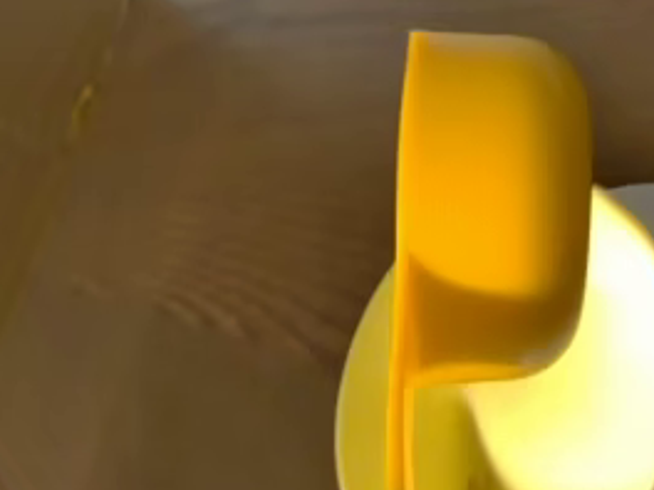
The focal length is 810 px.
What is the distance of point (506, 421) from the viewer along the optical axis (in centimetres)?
25.2

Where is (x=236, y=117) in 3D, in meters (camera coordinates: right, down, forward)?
(-0.065, -0.093, 0.608)

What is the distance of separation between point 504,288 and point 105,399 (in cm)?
55.7

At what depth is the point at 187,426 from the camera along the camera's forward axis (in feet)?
1.63

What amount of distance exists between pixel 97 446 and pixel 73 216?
31.1cm

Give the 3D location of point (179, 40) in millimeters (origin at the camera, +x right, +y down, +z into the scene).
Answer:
(-134, -187, 770)

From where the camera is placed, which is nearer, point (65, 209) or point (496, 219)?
point (496, 219)

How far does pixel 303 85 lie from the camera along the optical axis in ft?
1.78

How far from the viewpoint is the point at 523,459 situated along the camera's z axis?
243 mm

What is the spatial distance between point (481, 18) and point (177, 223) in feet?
0.98

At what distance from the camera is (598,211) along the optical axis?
20.9cm

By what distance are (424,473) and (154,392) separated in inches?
13.12

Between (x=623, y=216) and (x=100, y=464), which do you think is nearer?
(x=623, y=216)

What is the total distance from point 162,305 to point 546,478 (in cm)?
40.3

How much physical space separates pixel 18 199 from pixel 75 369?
30.1 centimetres

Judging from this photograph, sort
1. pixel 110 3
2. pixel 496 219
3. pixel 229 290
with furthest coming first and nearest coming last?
pixel 110 3 → pixel 229 290 → pixel 496 219

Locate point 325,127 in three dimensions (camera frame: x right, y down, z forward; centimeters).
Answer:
(0.0, -7.1, 50.0)

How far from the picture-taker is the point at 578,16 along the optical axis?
36.1 cm

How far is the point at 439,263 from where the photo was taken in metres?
0.10

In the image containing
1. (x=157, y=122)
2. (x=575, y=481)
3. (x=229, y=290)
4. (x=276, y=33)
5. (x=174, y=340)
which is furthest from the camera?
(x=157, y=122)

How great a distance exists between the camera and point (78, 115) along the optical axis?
93.0 cm

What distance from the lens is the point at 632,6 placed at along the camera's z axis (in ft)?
1.10

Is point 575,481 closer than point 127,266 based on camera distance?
Yes
